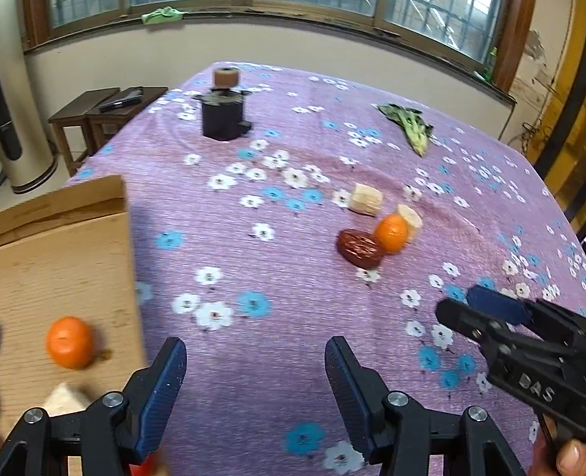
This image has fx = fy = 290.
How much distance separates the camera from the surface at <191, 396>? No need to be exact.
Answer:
15 cm
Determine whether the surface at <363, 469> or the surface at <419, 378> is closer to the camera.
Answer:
The surface at <363, 469>
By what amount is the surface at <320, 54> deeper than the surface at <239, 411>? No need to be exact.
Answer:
97 cm
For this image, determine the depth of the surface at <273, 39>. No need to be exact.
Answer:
108 cm
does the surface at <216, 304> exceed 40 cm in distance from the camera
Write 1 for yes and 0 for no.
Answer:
0
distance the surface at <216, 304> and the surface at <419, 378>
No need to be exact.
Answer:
16 cm
